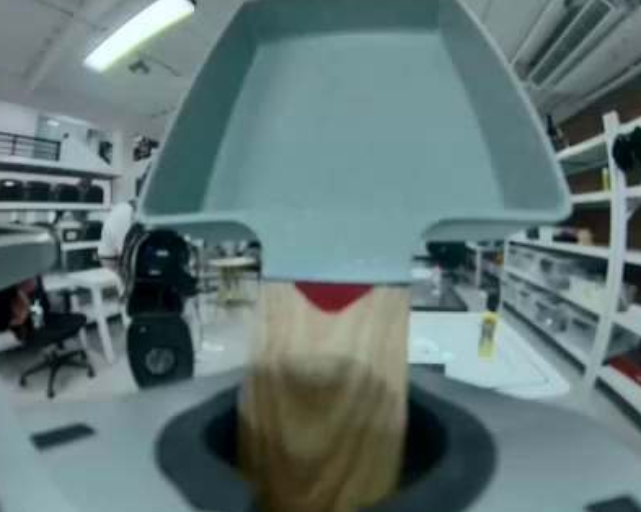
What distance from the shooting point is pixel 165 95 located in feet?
8.335

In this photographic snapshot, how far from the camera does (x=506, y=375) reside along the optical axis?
558 millimetres

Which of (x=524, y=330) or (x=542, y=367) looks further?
(x=524, y=330)

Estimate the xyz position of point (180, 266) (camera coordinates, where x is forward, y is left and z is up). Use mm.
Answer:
(1039, 640, -54)

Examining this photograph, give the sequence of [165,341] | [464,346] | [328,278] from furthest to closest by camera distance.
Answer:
[165,341]
[464,346]
[328,278]

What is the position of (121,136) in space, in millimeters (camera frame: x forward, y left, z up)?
(2762, 2908, 1689)

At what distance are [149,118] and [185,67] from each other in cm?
160.7

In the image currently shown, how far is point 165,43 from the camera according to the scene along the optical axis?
1616 mm

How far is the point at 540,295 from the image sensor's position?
80.16 inches

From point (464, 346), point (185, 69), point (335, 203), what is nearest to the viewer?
point (335, 203)

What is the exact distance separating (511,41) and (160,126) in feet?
15.445

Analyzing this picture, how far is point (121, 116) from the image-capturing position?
266.8 centimetres

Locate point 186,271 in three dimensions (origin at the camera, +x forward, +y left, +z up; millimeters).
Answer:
(1072, 625, -78)

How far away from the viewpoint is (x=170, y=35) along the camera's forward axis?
1527 millimetres

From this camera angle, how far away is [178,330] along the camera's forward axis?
1.197 metres

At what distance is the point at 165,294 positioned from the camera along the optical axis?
1.062m

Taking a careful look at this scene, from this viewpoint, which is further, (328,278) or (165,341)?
(165,341)

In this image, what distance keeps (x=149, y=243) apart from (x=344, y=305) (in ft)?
3.819

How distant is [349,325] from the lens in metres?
0.069

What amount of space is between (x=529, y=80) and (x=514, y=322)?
8.975 feet

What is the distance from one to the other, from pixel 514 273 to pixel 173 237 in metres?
3.622

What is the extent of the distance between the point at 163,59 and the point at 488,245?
5.701 meters

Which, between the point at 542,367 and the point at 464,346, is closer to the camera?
the point at 542,367
